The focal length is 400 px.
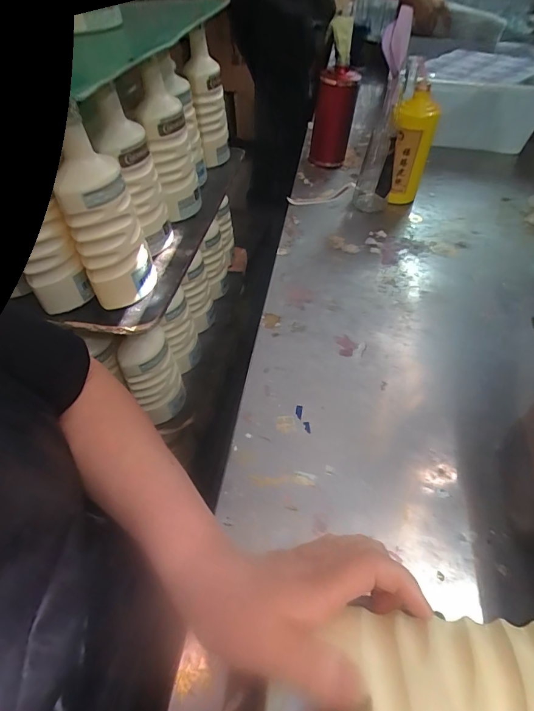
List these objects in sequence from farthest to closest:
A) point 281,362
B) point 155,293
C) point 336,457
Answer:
point 155,293 → point 281,362 → point 336,457

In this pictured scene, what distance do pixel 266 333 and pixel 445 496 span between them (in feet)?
0.96

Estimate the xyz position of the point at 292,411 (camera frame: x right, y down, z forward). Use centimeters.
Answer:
(3.1, 6.6, 47.2)

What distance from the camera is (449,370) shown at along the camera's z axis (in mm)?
525

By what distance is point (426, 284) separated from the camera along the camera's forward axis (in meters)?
0.64

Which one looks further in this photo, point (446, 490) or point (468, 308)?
point (468, 308)

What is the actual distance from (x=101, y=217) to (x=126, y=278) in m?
0.09

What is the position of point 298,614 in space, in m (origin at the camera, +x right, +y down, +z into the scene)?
(0.018, 0.148, 0.227)

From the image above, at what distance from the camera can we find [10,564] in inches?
8.58

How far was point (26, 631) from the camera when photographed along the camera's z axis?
0.731 ft

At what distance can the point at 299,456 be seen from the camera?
43.2 cm

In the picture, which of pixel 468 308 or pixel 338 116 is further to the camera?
pixel 338 116

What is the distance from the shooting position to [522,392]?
0.52 m

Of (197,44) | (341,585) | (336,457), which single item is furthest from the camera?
(197,44)

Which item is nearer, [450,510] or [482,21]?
[450,510]

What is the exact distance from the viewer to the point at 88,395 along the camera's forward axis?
0.34 metres

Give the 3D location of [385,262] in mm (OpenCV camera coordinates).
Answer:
(203, -159, 679)

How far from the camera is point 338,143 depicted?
84.8 centimetres

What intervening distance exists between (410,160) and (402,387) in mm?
444

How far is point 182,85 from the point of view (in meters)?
0.63

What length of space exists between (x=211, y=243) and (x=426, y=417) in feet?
1.90

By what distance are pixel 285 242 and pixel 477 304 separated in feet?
1.06

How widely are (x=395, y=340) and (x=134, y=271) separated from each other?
14.48 inches
